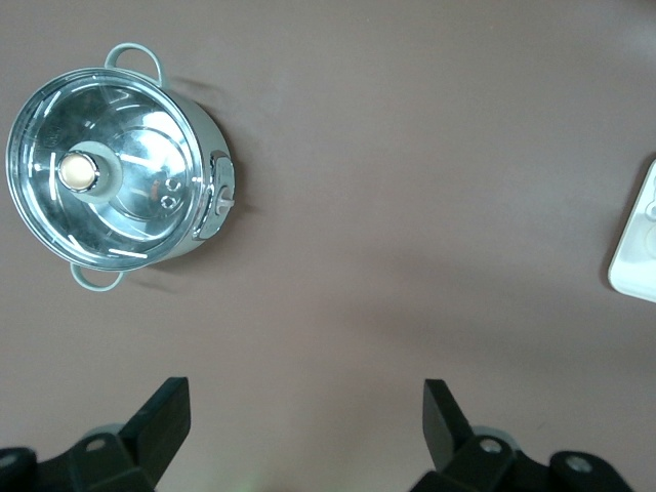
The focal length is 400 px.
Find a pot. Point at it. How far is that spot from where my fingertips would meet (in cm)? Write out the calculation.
Where the fingertips would meet: at (306, 400), depth ≈ 16.4 cm
Pot: at (121, 173), depth ≈ 44.6 cm
Ahead = object depth − fingertip depth = 44.6 − 16.4 = 28.2 cm
Right of the fingertips ≈ -22.7 cm
Down from the fingertips ≈ -14.9 cm
Total distance = √(ahead² + right² + down²) = √(28.2² + (-22.7)² + (-14.9)²) = 39.1 cm
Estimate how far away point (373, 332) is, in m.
0.637
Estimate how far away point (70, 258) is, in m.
0.487
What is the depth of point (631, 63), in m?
0.565
